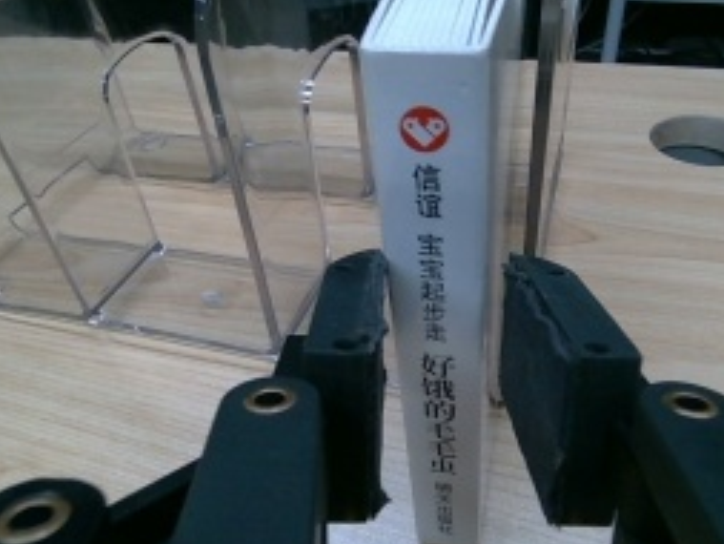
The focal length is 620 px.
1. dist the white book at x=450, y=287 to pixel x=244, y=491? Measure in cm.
4.6
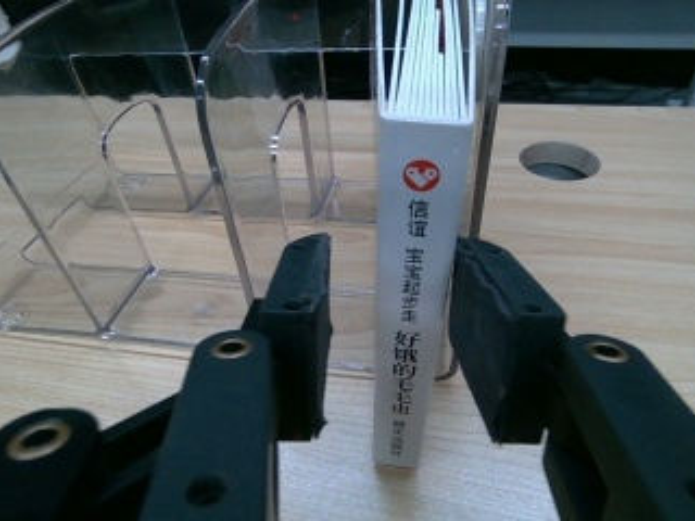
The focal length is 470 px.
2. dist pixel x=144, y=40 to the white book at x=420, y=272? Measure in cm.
20.7
